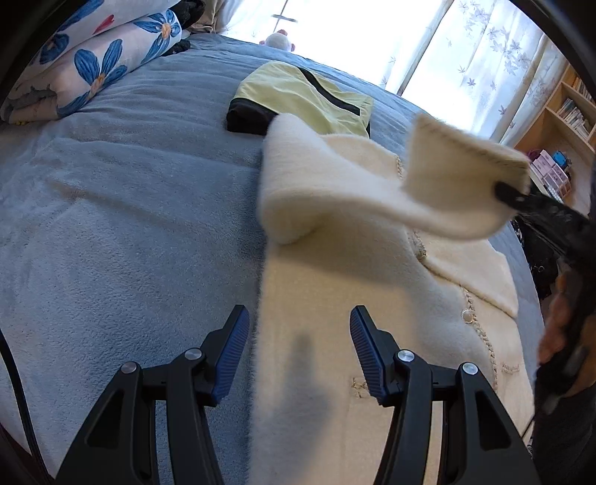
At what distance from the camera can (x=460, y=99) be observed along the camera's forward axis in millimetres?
912

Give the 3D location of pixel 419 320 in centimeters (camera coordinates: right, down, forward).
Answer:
(13.2, 7.2, 21.5)

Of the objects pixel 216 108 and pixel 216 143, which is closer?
pixel 216 143

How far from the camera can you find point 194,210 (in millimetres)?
209

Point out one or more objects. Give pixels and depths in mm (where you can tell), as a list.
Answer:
- small plush toy [277,39]
- rolled floral quilt [93,63]
- cream fluffy coat [335,298]: 199 mm
- blue-grey bed blanket [130,209]: 182 mm

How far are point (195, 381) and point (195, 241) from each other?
0.15m

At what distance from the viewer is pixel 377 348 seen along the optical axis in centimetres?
8.0

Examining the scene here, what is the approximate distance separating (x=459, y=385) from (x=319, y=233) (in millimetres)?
197

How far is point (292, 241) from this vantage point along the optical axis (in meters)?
0.22

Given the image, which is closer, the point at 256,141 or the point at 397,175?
the point at 256,141

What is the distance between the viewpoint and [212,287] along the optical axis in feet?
0.58

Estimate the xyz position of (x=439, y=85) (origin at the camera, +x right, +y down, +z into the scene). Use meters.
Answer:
(0.801, -0.939, 0.840)

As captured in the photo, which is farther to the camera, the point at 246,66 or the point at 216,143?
the point at 246,66

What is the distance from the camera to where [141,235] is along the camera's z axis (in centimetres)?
17.4

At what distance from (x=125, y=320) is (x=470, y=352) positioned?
35.2cm

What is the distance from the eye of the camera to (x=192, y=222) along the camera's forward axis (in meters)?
0.20

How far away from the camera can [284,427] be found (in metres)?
0.12

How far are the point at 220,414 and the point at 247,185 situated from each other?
23.1 centimetres
